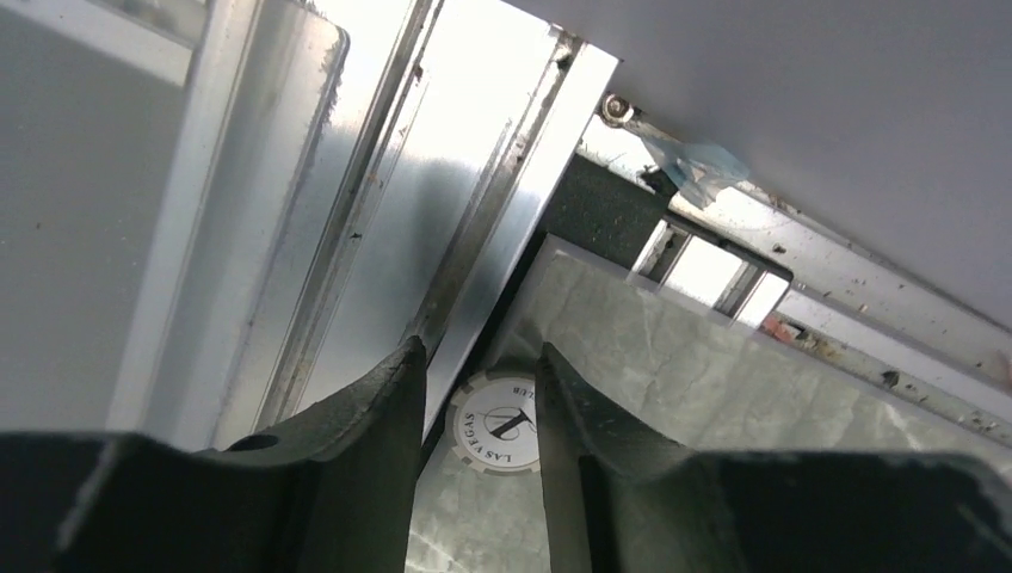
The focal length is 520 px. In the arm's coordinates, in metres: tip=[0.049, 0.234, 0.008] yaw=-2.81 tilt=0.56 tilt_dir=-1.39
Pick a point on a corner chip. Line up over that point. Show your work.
Corner chip: at (501, 420)
Where the gripper would land: (482, 344)
Offset right in the image ≈ 0.006 m
Offset up in the image ≈ -0.026 m
Image right, in the arm's axes = (cos(yaw), sin(yaw)) = (cos(-2.81), sin(-2.81)) = (-0.946, -0.326)
Image up, in the arm's axes = (-sin(yaw), cos(yaw)) = (0.326, -0.946)
Move = offset right * image right + offset up * image up = 0.006 * (-0.946, -0.326) + (-0.026) * (0.326, -0.946) = (-0.014, 0.023) m
Target = tip + move = (0.049, 0.234) + (-0.014, 0.023) = (0.035, 0.257) m
Length of the move = sqrt((-0.014)^2 + 0.023^2) = 0.027 m
Lined up before the move (within 0.02 m)? 0.027 >= 0.02, so no
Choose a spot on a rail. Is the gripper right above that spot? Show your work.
Rail: at (358, 215)
Where the gripper would land: (482, 344)
Offset right in the image ≈ -0.033 m
Offset up in the image ≈ 0.039 m
Image right, in the arm's axes = (cos(yaw), sin(yaw)) = (cos(-2.81), sin(-2.81)) = (-0.946, -0.326)
Image up, in the arm's axes = (-sin(yaw), cos(yaw)) = (0.326, -0.946)
Move = offset right * image right + offset up * image up = -0.033 * (-0.946, -0.326) + 0.039 * (0.326, -0.946) = (0.044, -0.026) m
Target = tip + move = (0.049, 0.234) + (0.044, -0.026) = (0.093, 0.208) m
Length of the move = sqrt(0.044^2 + (-0.026)^2) = 0.051 m
Lined up (within 0.02 m)? 0.051 >= 0.02, so no
